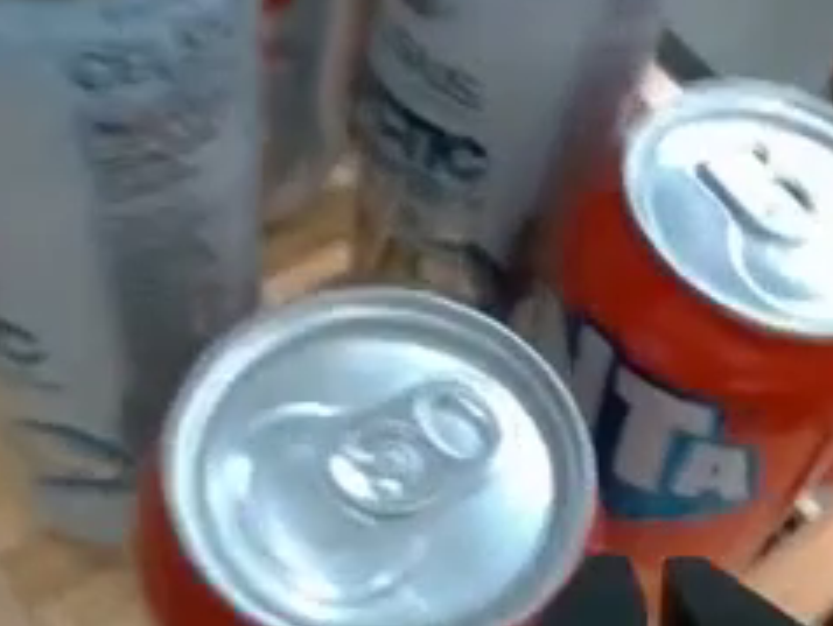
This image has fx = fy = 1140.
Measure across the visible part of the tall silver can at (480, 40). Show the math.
Physical span: about 5.4 cm
Opposite edges: (372, 29), (647, 59)
Apparent span = sqrt((647 - 372)^2 + (59 - 29)^2) = 277 px
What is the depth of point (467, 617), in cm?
14.0
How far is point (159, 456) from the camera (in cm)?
14.1
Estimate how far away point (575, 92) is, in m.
0.217
